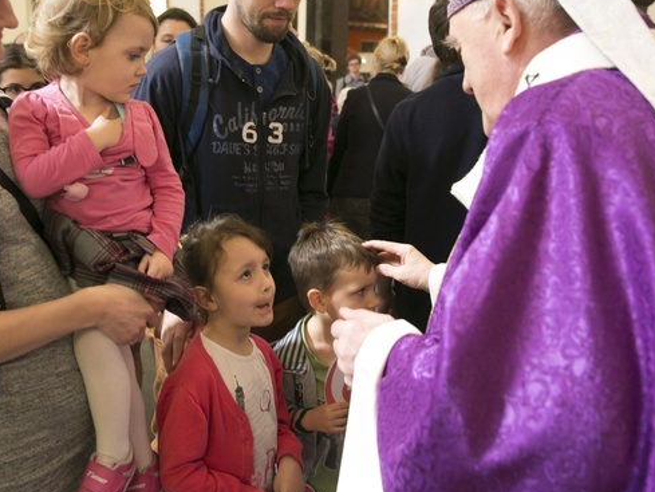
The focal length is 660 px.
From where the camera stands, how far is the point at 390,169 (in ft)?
7.89

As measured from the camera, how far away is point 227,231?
1.78 meters

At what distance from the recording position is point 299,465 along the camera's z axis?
5.88 ft

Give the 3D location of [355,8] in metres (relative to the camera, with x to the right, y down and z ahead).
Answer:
(0.71, -6.17, 17.39)

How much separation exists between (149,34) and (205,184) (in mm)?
742

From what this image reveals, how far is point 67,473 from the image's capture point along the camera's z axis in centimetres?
128

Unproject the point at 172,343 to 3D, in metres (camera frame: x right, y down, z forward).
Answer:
(-0.44, 0.28, 1.83)

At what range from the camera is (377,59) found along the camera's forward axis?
407cm

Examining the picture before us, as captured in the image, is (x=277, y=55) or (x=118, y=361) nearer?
(x=118, y=361)

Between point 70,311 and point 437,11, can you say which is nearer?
point 70,311

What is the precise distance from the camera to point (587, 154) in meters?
0.93

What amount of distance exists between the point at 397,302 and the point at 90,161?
145 cm

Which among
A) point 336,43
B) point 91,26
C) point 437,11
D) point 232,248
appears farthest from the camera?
point 336,43

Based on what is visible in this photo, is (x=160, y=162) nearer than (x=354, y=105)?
Yes

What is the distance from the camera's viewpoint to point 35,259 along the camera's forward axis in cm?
121

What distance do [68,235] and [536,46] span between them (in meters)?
0.93

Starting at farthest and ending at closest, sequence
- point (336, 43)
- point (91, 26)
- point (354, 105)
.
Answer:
1. point (336, 43)
2. point (354, 105)
3. point (91, 26)

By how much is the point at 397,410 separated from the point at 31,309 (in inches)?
25.4

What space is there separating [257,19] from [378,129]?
1.65 meters

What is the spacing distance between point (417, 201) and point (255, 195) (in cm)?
57

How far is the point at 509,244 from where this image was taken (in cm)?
94

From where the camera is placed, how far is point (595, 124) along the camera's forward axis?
3.09 ft

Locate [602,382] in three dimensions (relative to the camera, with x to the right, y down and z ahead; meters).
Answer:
(0.35, 0.17, 0.87)
